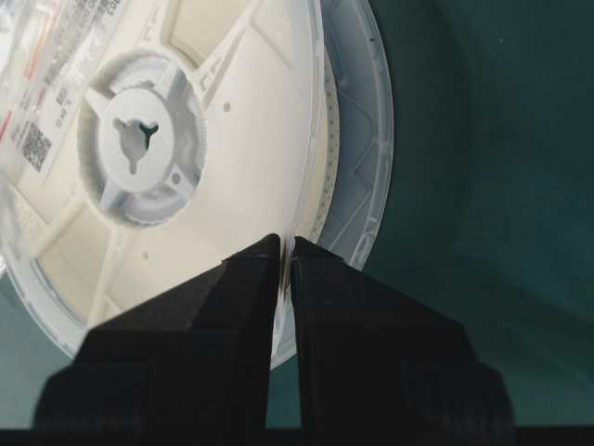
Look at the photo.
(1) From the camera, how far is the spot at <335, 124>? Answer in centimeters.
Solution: 16.4 cm.
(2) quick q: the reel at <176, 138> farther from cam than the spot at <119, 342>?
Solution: Yes.
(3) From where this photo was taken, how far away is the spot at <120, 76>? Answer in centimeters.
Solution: 19.9 cm.
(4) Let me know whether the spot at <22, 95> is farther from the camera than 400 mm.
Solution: No.
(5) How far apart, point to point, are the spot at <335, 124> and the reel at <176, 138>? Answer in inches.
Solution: 2.1 in.
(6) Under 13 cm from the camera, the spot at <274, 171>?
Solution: No.
